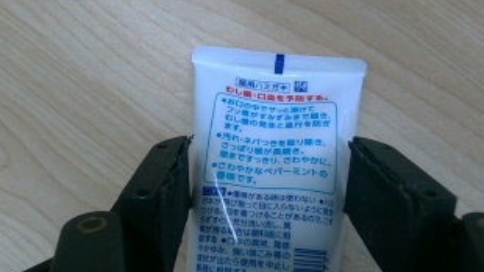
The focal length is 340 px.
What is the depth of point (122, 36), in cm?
13.1
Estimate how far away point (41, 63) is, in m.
0.131
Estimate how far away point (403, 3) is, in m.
0.128
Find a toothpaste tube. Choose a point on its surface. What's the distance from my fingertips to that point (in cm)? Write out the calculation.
Where the fingertips would meet: pixel (266, 160), depth ≈ 11.2 cm
Toothpaste tube: pixel (278, 100), depth ≈ 9.9 cm
Ahead = object depth - fingertip depth = 9.9 - 11.2 = -1.3 cm
Right of the fingertips ≈ 0.2 cm
Down from the fingertips ≈ -1.8 cm
Total distance = √(ahead² + right² + down²) = √((-1.3)² + 0.2² + (-1.8)²) = 2.2 cm
